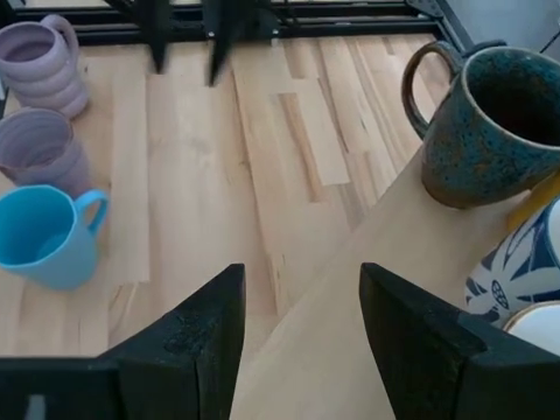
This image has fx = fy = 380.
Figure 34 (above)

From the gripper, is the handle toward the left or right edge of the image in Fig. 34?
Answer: Left
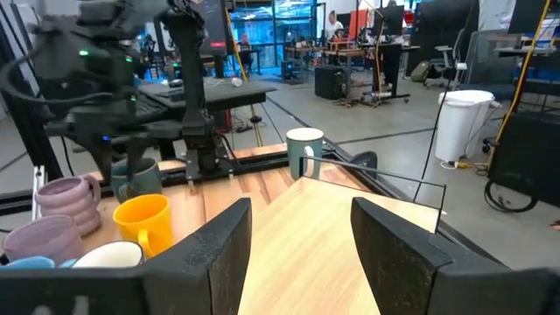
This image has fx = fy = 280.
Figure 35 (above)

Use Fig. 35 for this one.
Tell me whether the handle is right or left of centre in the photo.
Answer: Left
